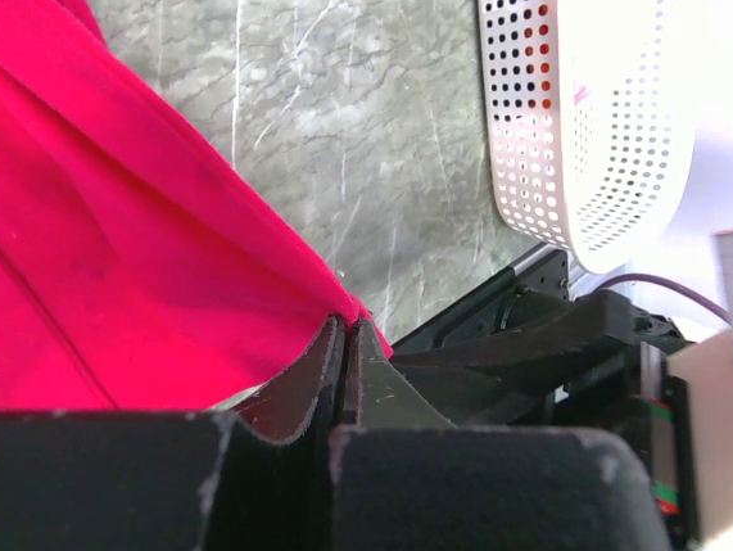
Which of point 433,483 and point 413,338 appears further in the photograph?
point 413,338

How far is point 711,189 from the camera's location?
21.63 inches

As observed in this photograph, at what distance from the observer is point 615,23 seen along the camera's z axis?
0.446 metres

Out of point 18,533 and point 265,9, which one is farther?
point 265,9

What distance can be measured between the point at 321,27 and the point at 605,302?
225 millimetres

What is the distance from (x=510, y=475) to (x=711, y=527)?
128mm

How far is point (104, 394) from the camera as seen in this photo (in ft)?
0.814

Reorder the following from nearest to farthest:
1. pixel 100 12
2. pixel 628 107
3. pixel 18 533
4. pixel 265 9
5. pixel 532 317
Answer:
1. pixel 18 533
2. pixel 100 12
3. pixel 265 9
4. pixel 532 317
5. pixel 628 107

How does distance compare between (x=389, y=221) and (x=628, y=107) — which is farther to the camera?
(x=628, y=107)

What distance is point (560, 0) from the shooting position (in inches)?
11.75

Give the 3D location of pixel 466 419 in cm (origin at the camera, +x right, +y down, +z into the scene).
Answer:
(4.1, 5.9, 20.5)

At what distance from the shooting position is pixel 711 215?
561 mm

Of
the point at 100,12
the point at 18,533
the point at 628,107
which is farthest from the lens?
the point at 628,107

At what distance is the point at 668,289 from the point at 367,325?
24.71 inches

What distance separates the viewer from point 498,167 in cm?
40.1

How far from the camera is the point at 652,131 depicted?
0.495 m

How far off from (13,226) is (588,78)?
47.2cm

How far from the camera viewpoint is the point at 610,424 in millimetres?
151

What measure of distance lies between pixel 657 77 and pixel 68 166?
19.94 inches

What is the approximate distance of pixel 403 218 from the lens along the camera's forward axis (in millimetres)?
364

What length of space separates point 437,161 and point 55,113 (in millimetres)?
249

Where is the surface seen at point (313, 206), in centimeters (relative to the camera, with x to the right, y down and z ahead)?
(-3.2, -4.3, 31.1)

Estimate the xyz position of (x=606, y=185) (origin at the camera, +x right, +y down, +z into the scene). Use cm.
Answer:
(25.0, -9.4, 51.6)
